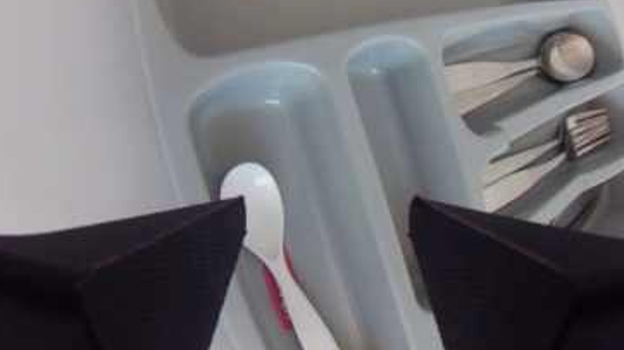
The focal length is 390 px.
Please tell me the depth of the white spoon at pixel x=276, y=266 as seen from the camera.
It's roughly 17.2 cm from the lens.

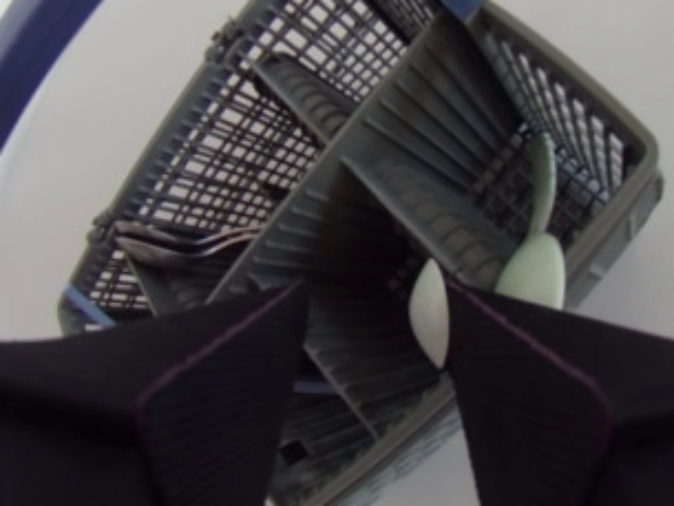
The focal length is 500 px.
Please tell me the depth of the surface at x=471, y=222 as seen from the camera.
It's roughly 15.8 cm from the lens.

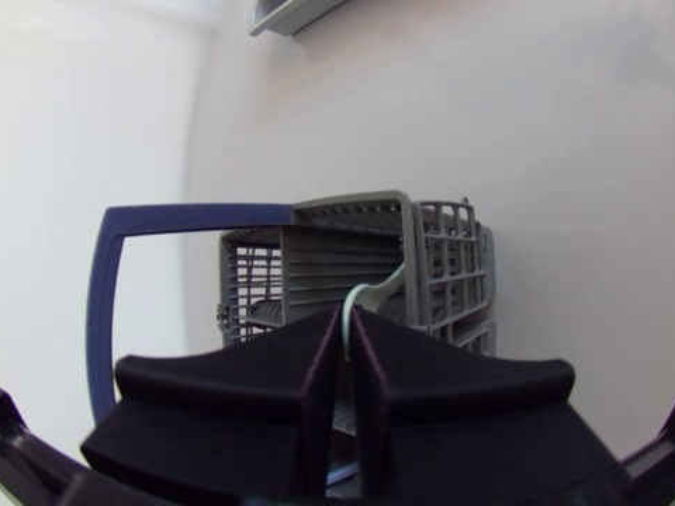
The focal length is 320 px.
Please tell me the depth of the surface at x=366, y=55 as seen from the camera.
It's roughly 27.4 cm from the lens.

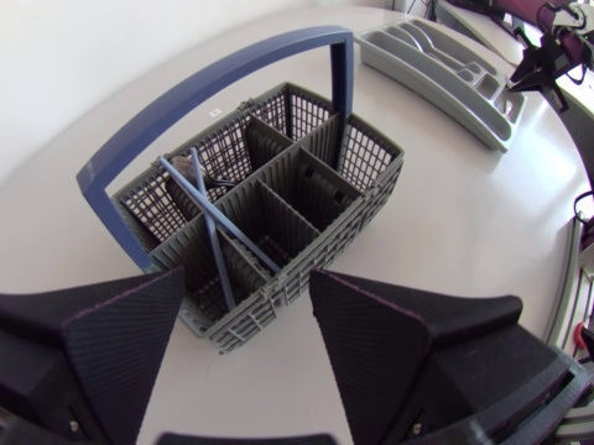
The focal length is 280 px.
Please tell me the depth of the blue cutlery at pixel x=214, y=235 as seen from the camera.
It's roughly 19.9 cm from the lens.

